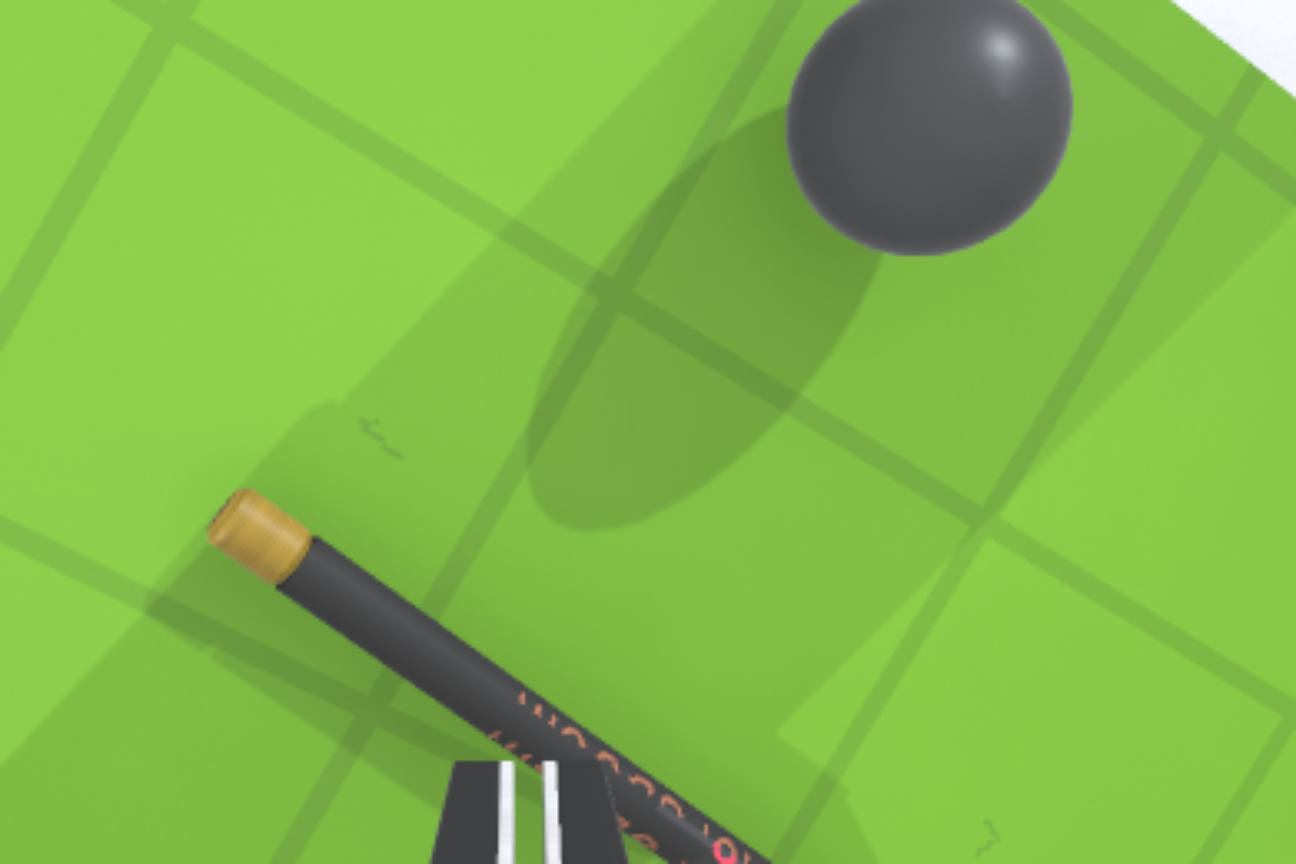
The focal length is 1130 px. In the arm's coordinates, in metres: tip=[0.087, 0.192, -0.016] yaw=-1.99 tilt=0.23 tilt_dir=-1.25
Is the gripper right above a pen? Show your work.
Pen: at (510, 712)
Spot straight below the gripper: (490, 734)
Offset right in the picture ≈ 0.003 m
Offset up in the picture ≈ 0.003 m
Picture right, in the arm's axes = (cos(yaw), sin(yaw)) = (cos(-1.99), sin(-1.99)) = (-0.407, -0.913)
Picture up, in the arm's axes = (-sin(yaw), cos(yaw)) = (0.913, -0.407)
Move = offset right * picture right + offset up * picture up = 0.003 * (-0.407, -0.913) + 0.003 * (0.913, -0.407) = (0.002, -0.004) m
Goal = tip + move = (0.087, 0.192) + (0.002, -0.004) = (0.089, 0.188) m
Length of the move = sqrt(0.002^2 + (-0.004)^2) = 0.004 m
Lined up (within 0.02 m)? 0.004 < 0.02, so yes
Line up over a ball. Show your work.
Ball: at (928, 117)
Spot straight below the gripper: (490, 734)
Offset right in the picture ≈ 0.042 m
Offset up in the picture ≈ 0.069 m
Picture right, in the arm's axes = (cos(yaw), sin(yaw)) = (cos(-1.99), sin(-1.99)) = (-0.407, -0.913)
Picture up, in the arm's axes = (-sin(yaw), cos(yaw)) = (0.913, -0.407)
Move = offset right * picture right + offset up * picture up = 0.042 * (-0.407, -0.913) + 0.069 * (0.913, -0.407) = (0.046, -0.066) m
Goal = tip + move = (0.087, 0.192) + (0.046, -0.066) = (0.133, 0.126) m
Length of the move = sqrt(0.046^2 + (-0.066)^2) = 0.080 m
Lined up before the move (within 0.02 m)? 0.080 >= 0.02, so no
